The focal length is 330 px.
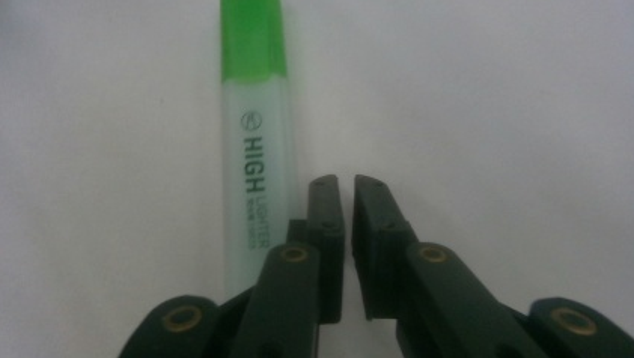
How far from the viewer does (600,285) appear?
0.111 m

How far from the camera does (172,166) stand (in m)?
0.122

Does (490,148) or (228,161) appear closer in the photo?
(228,161)

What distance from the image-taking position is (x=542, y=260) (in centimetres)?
11.3

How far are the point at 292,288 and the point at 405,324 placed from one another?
1.11 inches

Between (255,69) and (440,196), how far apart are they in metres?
0.081

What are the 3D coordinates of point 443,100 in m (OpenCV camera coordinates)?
(0.049, -0.031, 0.126)

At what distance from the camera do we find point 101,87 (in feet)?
0.424

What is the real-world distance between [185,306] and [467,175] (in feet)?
0.336

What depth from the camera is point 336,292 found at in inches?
3.05

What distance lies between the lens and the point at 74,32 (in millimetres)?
135

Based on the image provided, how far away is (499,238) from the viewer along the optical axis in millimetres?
115

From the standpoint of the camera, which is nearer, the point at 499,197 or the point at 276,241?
the point at 276,241

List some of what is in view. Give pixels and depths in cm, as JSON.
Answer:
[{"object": "highlighter", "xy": [253, 149], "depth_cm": 9.5}]

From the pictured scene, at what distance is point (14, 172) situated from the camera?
12.2 centimetres

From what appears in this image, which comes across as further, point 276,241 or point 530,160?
point 530,160

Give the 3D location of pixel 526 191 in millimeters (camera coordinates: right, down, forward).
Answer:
(76, 5, 118)

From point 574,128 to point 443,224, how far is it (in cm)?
6.4
